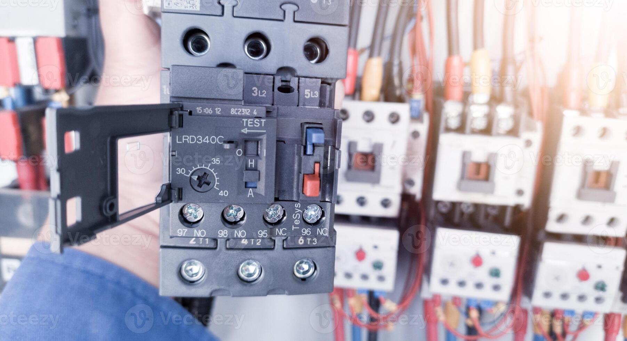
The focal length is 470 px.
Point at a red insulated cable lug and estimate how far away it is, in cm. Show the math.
Pixel: (351, 71)
Endpoints: (348, 94), (353, 49)
Apparent size = sqrt((353 - 348)^2 + (94 - 49)^2) = 45 px
True size: about 2.9 cm
Distance from the camera = focal length * true size / apparent size = 470 * 2.9 / 45 = 30.3 cm
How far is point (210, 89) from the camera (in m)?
0.185
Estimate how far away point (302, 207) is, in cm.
19.5
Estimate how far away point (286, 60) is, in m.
0.191
